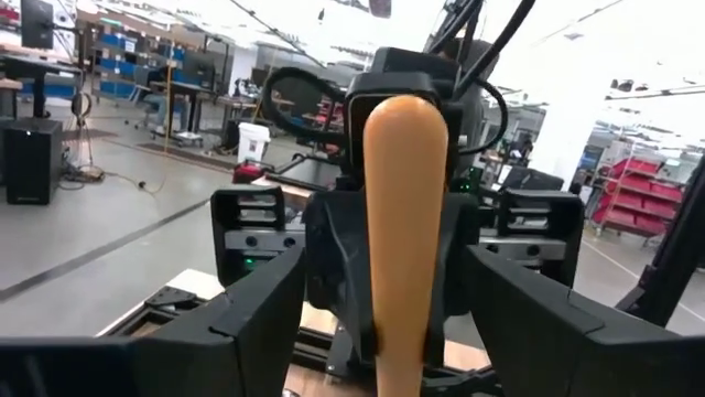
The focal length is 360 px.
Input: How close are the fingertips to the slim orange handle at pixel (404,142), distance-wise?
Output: 1.7 inches.
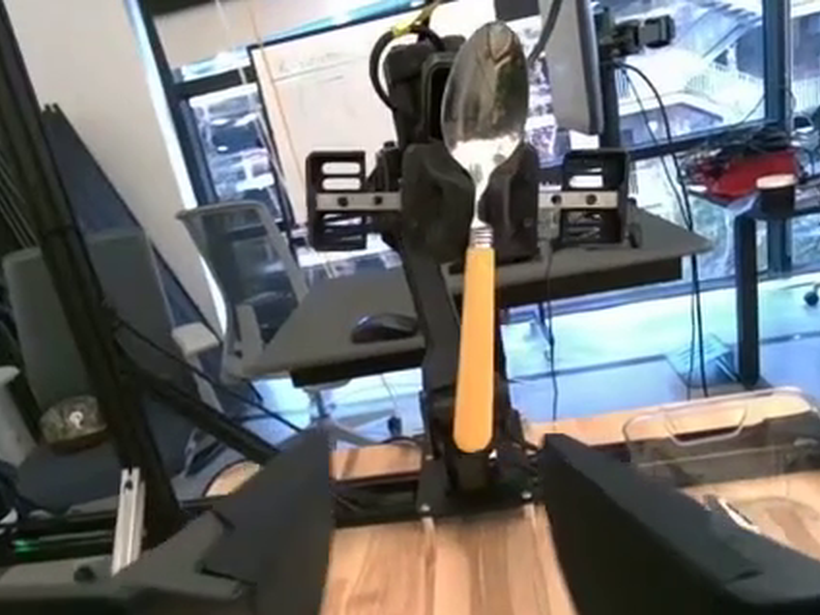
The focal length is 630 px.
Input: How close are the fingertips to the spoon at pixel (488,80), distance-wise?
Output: 8.6 inches.
